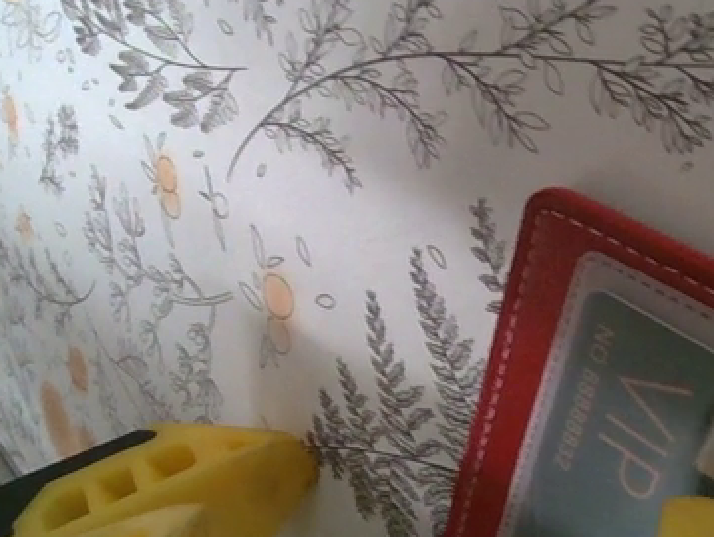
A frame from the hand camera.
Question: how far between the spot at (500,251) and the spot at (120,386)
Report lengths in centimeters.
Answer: 19.8cm

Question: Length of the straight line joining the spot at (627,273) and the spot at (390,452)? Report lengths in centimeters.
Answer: 7.8cm

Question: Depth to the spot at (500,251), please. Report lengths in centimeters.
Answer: 12.6cm

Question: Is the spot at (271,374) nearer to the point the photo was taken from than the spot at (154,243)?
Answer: yes

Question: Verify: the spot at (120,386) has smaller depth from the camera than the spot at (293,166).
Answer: no

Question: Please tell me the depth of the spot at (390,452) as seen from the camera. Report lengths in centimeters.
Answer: 16.3cm

